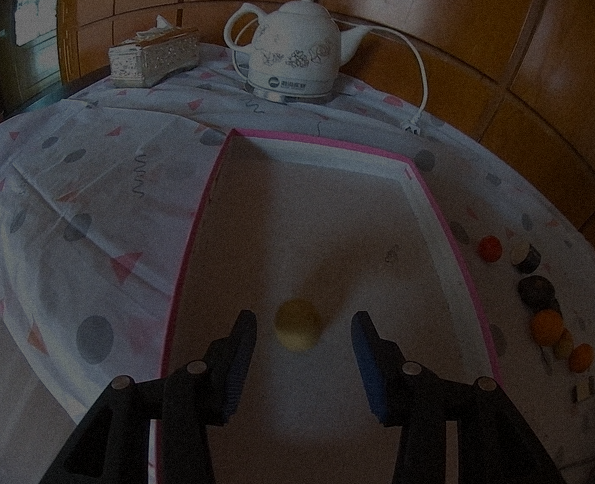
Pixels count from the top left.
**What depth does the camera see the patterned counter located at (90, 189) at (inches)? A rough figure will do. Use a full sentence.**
The patterned counter located at (90, 189) lies at roughly 7 inches from the camera.

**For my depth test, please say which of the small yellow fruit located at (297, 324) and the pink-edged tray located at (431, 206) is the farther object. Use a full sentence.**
Comparing the pink-edged tray located at (431, 206) and the small yellow fruit located at (297, 324), the more distant object is the pink-edged tray.

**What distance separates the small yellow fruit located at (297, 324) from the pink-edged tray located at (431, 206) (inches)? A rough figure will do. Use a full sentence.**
The small yellow fruit located at (297, 324) and the pink-edged tray located at (431, 206) sit about 6 inches from each other.

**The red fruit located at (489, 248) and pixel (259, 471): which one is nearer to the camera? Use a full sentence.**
Of the red fruit located at (489, 248) and pixel (259, 471), the one in front from the camera's view is pixel (259, 471).

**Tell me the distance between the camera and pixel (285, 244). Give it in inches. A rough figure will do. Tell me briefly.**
From the lens, pixel (285, 244) is about 7 inches away.

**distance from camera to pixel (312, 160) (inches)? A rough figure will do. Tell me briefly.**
The range from the camera to pixel (312, 160) is 10 inches.

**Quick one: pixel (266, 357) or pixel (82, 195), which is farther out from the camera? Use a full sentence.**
Between pixel (82, 195) and pixel (266, 357), the greater distance from the camera belongs to pixel (82, 195).

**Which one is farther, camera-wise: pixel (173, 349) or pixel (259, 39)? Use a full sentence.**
Between pixel (173, 349) and pixel (259, 39), the more distant from the lens is pixel (259, 39).

